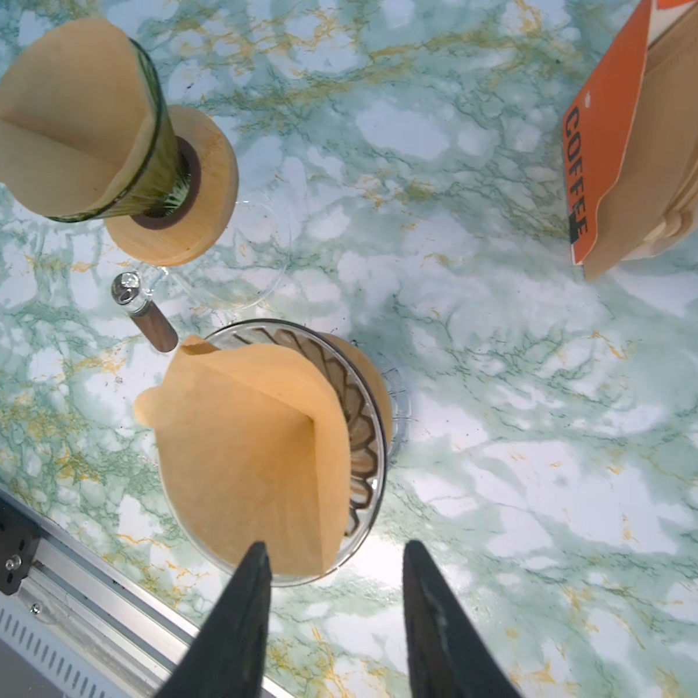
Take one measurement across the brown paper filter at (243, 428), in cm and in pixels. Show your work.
Real size ≈ 9.1 cm
Edges: (231, 562), (252, 345)
Size in pixels = √((252 − 231)² + (562 − 345)²) = 218 px
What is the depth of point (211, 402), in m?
0.194
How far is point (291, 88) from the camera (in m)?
0.373
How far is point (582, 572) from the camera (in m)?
0.284
